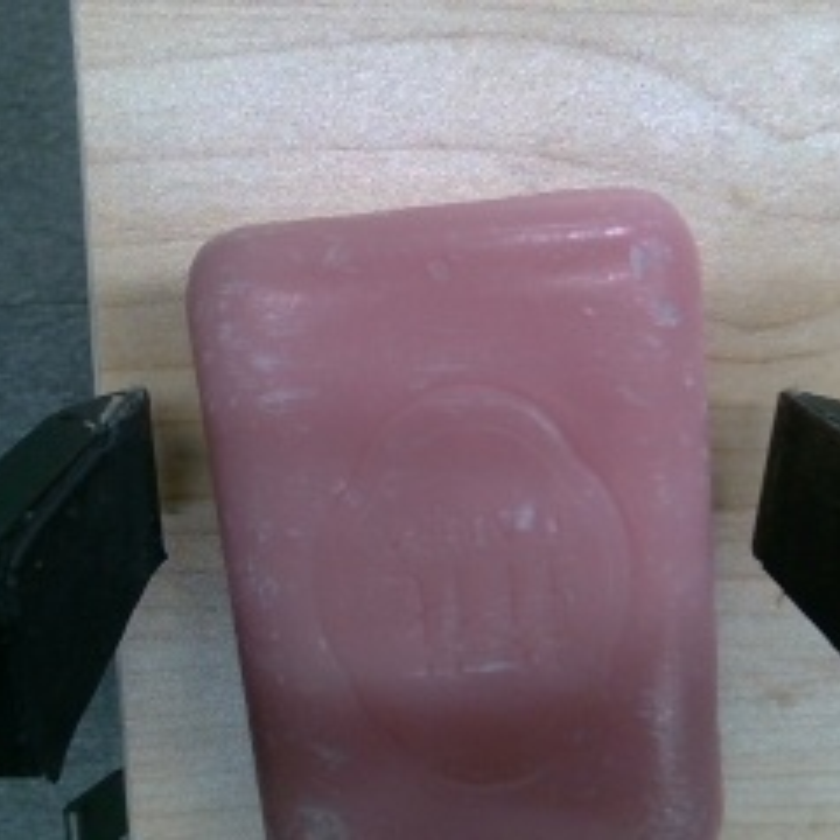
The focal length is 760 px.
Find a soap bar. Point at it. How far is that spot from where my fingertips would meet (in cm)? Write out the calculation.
Where the fingertips would meet: at (449, 434), depth ~ 11.2 cm
Soap bar: at (453, 540), depth ~ 7.4 cm
Forward = object depth - fingertip depth = 7.4 - 11.2 = -3.8 cm
Right of the fingertips ~ -0.3 cm
Down from the fingertips ~ 1.0 cm
Distance = sqrt(forward**2 + right**2 + down**2) = sqrt((-3.8)**2 + (-0.3)**2 + 1.0**2) = 3.9 cm
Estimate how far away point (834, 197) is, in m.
0.10
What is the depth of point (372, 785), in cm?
7.9
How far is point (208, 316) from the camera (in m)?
0.07
